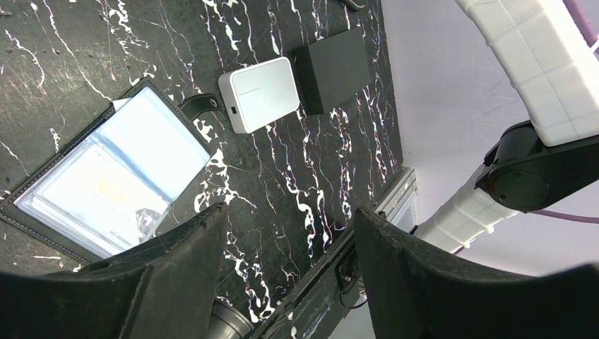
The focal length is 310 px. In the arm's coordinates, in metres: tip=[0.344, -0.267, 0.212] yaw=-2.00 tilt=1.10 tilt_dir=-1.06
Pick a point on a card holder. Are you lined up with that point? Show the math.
Card holder: pixel (102, 151)
Where the gripper would land, going straight down: (131, 181)
Error right in the picture ≈ -0.022 m
Error up in the picture ≈ 0.027 m
Picture right, in the arm's axes = (cos(yaw), sin(yaw)) = (cos(-2.00), sin(-2.00)) = (-0.416, -0.909)
Picture up, in the arm's axes = (-sin(yaw), cos(yaw)) = (0.909, -0.416)
Move = error right × picture right + error up × picture up = -0.022 × (-0.416, -0.909) + 0.027 × (0.909, -0.416) = (0.034, 0.009) m
Target = tip + move = (0.344, -0.267) + (0.034, 0.009) = (0.378, -0.258) m
Length of the move = √(0.034² + 0.009²) = 0.035 m
Lined up (within 0.02 m)? 0.035 ≥ 0.02, so no
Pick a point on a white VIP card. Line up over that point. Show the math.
White VIP card: pixel (98, 193)
Where the gripper would land, going straight down: (131, 181)
Error right in the picture ≈ -0.026 m
Error up in the picture ≈ -0.008 m
Picture right, in the arm's axes = (cos(yaw), sin(yaw)) = (cos(-2.00), sin(-2.00)) = (-0.416, -0.909)
Picture up, in the arm's axes = (-sin(yaw), cos(yaw)) = (0.909, -0.416)
Move = error right × picture right + error up × picture up = -0.026 × (-0.416, -0.909) + (-0.008) × (0.909, -0.416) = (0.004, 0.027) m
Target = tip + move = (0.344, -0.267) + (0.004, 0.027) = (0.348, -0.240) m
Length of the move = √(0.004² + 0.027²) = 0.027 m
Lined up to begin with (within 0.02 m)? 0.027 ≥ 0.02, so no
